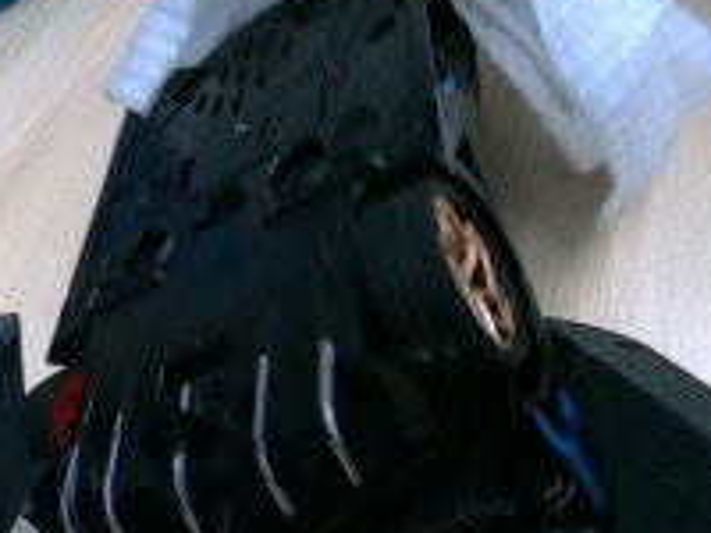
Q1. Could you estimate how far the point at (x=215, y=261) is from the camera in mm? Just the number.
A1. 85

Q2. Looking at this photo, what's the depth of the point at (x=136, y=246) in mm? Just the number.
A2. 96

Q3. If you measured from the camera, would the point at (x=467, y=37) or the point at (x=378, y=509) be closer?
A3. point at (x=378, y=509)

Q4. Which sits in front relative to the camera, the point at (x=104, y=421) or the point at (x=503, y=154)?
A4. point at (x=104, y=421)

